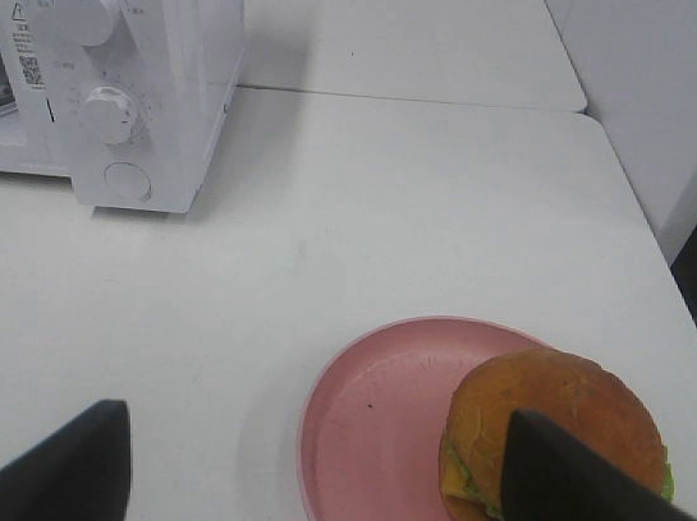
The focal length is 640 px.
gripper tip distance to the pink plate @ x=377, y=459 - 27 centimeters
